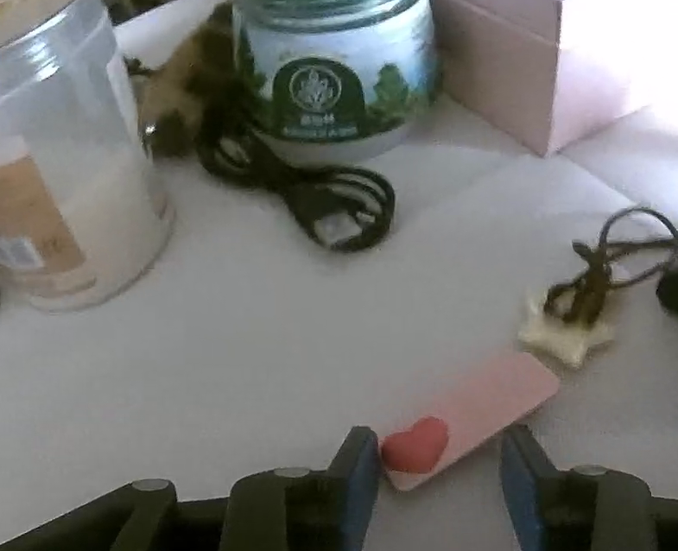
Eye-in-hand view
Judging by eye, pixel (452, 309) is 20 cm from the camera.
The camera depth at pixel (656, 156) is 24 cm.
Pixel (534, 408) and pixel (452, 309) are 5 cm apart.
